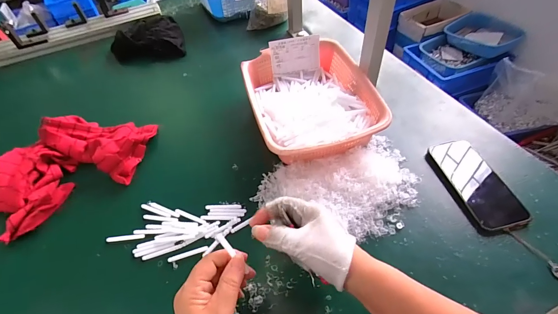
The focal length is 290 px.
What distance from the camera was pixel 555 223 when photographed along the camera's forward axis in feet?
1.369

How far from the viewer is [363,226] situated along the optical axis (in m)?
0.435

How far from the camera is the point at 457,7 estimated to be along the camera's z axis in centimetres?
147.1

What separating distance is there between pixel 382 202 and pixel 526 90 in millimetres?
1080

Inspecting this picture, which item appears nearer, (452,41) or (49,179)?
(49,179)

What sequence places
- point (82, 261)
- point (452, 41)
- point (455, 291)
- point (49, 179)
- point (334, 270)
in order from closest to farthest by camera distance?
point (334, 270) < point (455, 291) < point (82, 261) < point (49, 179) < point (452, 41)

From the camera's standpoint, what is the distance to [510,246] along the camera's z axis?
0.405 m

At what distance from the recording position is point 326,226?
0.317 m

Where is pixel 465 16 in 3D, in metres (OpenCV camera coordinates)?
(0.830, -0.626, 1.310)

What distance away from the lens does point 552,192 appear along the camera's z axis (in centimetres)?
44.8

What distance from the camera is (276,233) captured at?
0.317m

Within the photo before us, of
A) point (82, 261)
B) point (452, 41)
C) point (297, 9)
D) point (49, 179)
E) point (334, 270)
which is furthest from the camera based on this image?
point (452, 41)

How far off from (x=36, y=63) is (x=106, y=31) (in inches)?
8.85

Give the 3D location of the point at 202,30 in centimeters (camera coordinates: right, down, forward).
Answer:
(-22.7, -37.4, 87.0)

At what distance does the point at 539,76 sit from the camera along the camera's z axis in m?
1.052

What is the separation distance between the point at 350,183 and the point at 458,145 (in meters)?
0.224

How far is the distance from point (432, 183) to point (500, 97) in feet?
3.407

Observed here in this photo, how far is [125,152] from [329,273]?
1.451 feet

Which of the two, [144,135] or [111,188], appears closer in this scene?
[111,188]

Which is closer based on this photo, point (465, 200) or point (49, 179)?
point (465, 200)

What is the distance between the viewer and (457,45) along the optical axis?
1.299 meters

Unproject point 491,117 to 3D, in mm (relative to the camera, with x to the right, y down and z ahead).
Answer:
(886, -163, 1224)

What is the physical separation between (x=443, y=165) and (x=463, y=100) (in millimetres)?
926
